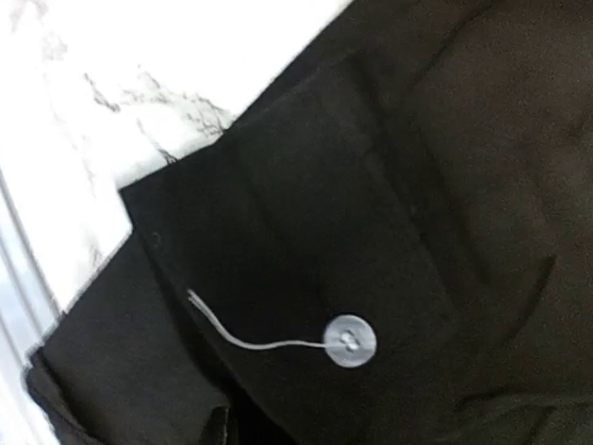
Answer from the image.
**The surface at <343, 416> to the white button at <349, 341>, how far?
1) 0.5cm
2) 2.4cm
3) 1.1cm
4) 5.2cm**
2)

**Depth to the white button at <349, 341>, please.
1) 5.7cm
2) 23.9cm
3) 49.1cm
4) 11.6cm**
4)

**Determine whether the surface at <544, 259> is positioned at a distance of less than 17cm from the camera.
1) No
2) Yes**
2)

